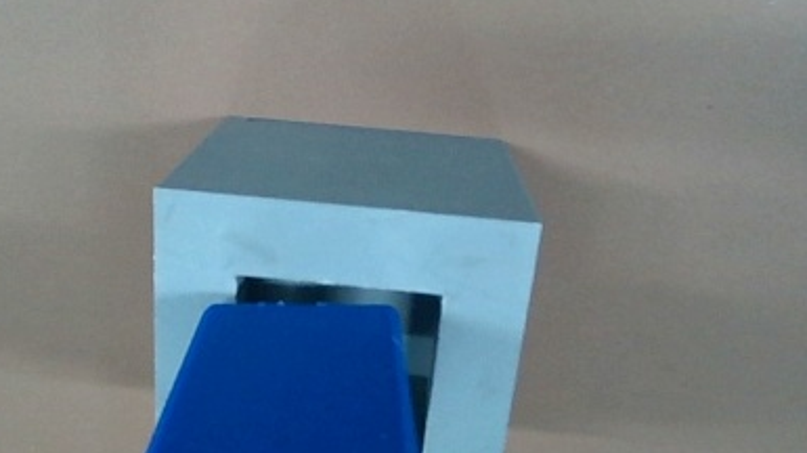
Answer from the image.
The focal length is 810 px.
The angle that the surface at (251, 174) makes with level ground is 90°.
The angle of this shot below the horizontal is 71°.
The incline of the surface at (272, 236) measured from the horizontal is 1°.
